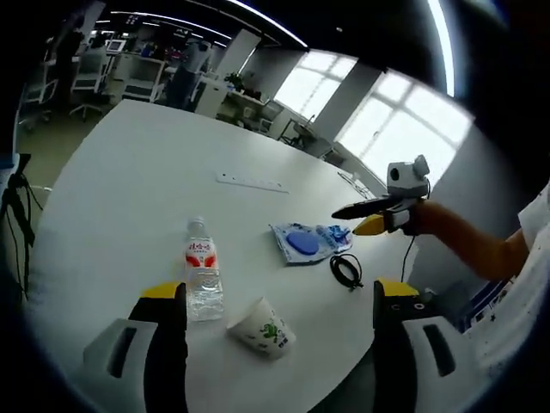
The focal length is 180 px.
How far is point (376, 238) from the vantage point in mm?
865

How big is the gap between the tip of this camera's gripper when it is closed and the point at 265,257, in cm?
26.0

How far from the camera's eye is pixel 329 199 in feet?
2.931

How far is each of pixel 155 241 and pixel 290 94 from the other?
178.86 inches

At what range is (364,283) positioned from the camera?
49.1cm

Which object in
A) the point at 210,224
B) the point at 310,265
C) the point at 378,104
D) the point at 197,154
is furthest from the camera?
the point at 378,104

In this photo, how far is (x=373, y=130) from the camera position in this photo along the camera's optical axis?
2.438 metres

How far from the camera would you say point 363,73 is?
7.933ft

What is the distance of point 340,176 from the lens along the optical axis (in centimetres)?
150.5

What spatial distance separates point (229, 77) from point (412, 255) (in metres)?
3.991

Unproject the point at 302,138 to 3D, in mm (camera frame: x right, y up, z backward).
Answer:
(405, 1200, -3146)

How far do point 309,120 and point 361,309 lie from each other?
3496 mm

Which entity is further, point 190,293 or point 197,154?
point 197,154

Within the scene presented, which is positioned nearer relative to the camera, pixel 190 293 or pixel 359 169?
pixel 190 293

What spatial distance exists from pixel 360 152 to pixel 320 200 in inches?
88.95

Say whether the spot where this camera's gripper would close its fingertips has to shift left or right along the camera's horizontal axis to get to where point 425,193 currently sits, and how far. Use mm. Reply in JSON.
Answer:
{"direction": "right", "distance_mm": 265}

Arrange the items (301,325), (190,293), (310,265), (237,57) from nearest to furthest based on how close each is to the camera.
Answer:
1. (190,293)
2. (301,325)
3. (310,265)
4. (237,57)

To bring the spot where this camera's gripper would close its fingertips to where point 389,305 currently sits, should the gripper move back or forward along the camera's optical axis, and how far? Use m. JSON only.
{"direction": "back", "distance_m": 0.047}

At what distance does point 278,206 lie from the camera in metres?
0.562

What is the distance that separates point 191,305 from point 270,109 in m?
3.396

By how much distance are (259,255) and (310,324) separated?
182mm

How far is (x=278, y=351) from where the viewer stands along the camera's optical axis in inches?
7.29

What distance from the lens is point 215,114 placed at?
280.7cm

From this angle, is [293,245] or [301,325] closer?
[301,325]

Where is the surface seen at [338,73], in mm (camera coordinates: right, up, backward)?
(1201, 2698, -2872)

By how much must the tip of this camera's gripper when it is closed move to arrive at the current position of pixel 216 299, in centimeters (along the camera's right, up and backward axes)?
(-8.6, -8.4, -9.5)

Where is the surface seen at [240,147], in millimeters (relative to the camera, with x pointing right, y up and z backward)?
(-178, 254, -767)
